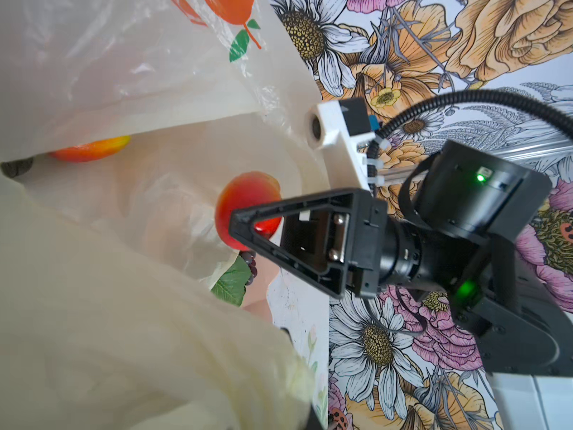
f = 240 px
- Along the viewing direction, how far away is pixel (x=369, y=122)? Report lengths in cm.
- ~20.2 centimetres
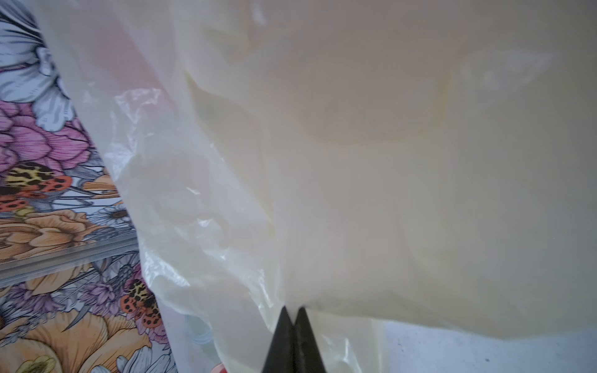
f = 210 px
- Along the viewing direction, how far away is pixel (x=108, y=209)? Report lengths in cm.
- ~49.4 centimetres
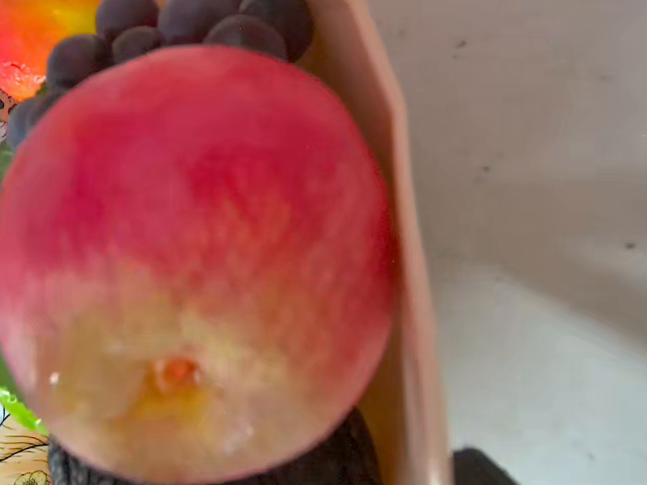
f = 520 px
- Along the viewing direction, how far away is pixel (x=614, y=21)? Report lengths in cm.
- ~10.3 centimetres
